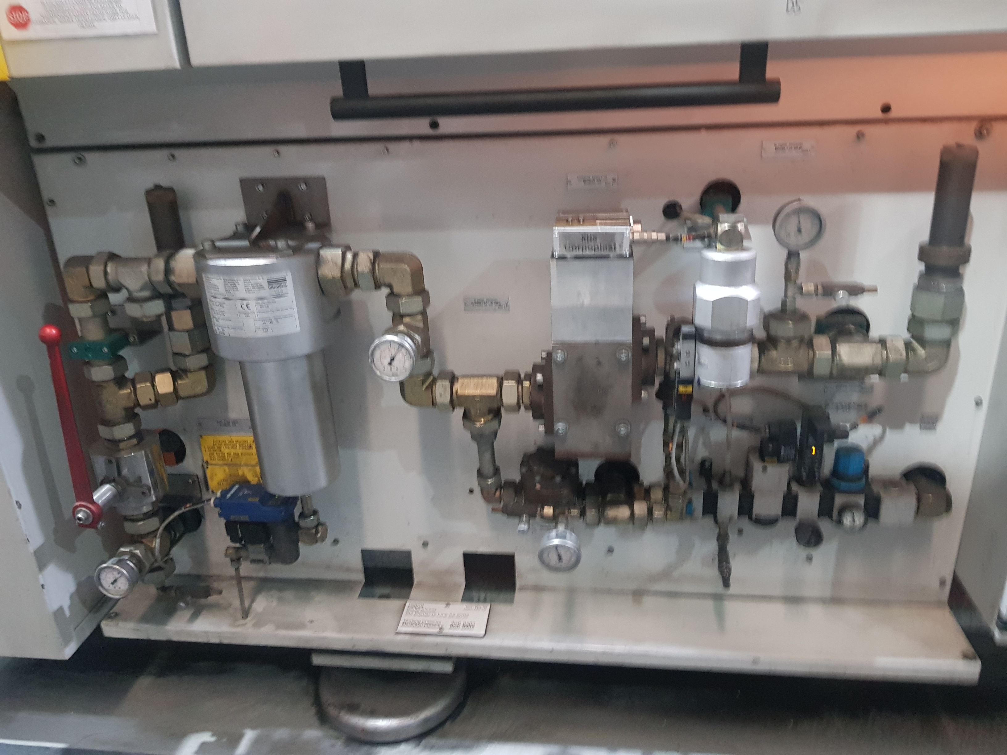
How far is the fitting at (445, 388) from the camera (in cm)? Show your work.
Endpoints: (444, 370), (443, 410)
True size ≈ 5.4 cm
Size in pixels = sqrt((444 - 443)^2 + (410 - 370)^2) = 40 px
Focal length ≈ 760 px
Depth = focal length * true size / size in pixels = 760 * 5.4 / 40 = 102.6 cm
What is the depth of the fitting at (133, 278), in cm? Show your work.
Endpoints: (108, 261), (159, 296)
True size ≈ 8.7 cm
Size in pixels = sqrt((159 - 108)^2 + (296 - 261)^2) = 62 px
Depth = focal length * true size / size in pixels = 760 * 8.7 / 62 = 106.6 cm
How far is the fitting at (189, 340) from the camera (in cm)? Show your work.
Endpoints: (170, 343), (209, 338)
True size ≈ 5.6 cm
Size in pixels = sqrt((209 - 170)^2 + (343 - 338)^2) = 39 px
Depth = focal length * true size / size in pixels = 760 * 5.6 / 39 = 109.1 cm
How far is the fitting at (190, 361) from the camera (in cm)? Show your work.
Endpoints: (173, 362), (209, 360)
True size ≈ 5.2 cm
Size in pixels = sqrt((209 - 173)^2 + (362 - 360)^2) = 36 px
Depth = focal length * true size / size in pixels = 760 * 5.2 / 36 = 109.8 cm
